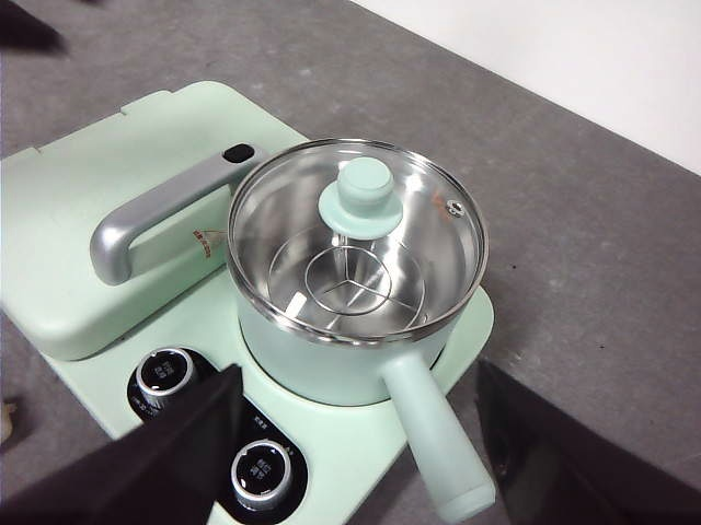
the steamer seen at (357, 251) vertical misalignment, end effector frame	down by 3 cm
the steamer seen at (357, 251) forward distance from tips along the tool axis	19 cm
